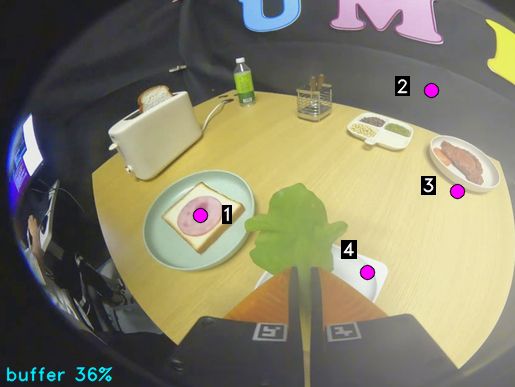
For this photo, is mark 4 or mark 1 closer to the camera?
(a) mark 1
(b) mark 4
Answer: b
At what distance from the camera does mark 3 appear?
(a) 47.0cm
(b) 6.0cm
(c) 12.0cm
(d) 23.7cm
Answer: d
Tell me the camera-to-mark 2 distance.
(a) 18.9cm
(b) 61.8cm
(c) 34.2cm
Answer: c
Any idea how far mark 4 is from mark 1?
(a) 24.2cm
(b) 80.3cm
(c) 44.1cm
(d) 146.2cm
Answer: a
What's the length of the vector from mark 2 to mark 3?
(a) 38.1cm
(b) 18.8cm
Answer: a
